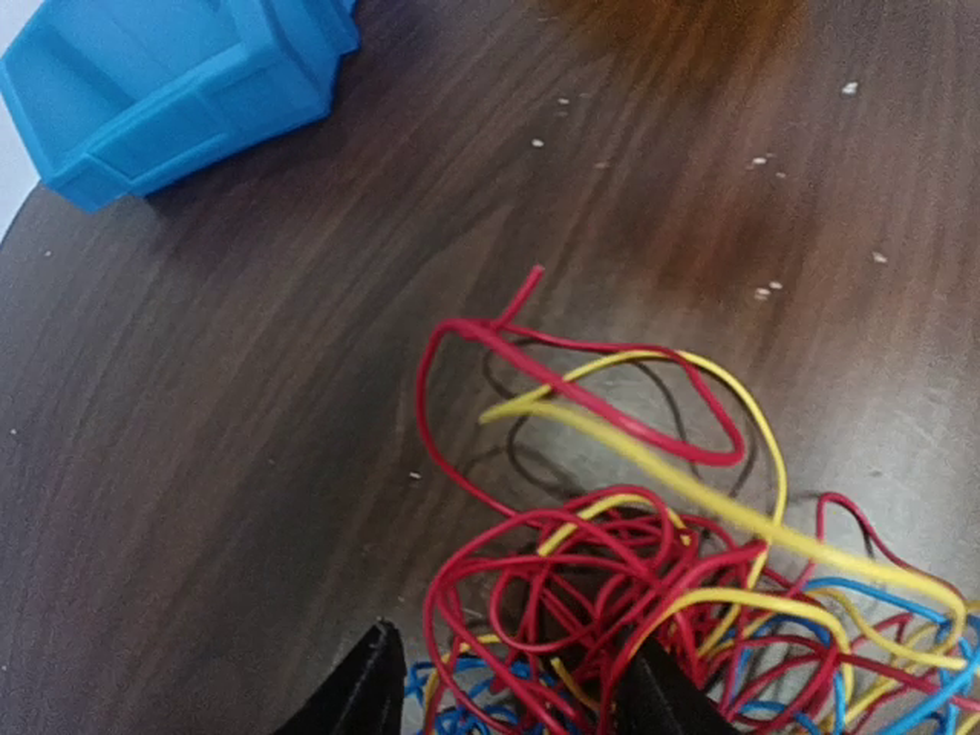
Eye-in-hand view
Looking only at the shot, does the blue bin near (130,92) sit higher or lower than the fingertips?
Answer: Higher
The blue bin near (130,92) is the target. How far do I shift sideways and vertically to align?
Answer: Left by 212 millimetres, up by 151 millimetres
